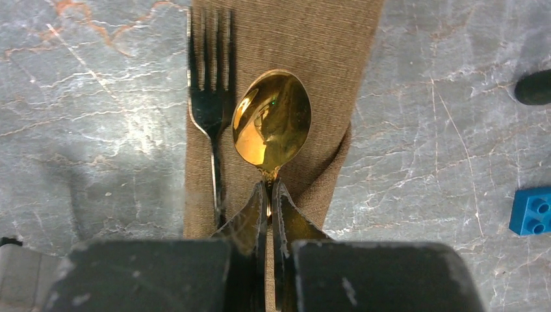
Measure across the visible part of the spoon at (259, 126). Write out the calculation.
Real size ≈ 3.4 cm
Opposite edges: (234, 112), (299, 149)
Apparent size = √((299 − 234)² + (149 − 112)²) = 75 px
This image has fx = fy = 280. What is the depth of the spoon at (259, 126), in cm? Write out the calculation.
Distance from the camera = focal length × real size / apparent size = 280 × 3.4 / 75 = 12.7 cm
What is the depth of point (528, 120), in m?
0.181
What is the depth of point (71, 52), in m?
0.148
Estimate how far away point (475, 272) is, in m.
0.217
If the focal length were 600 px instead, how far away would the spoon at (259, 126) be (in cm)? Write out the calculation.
Distance from the camera = focal length × real size / apparent size = 600 × 3.4 / 75 = 27.2 cm
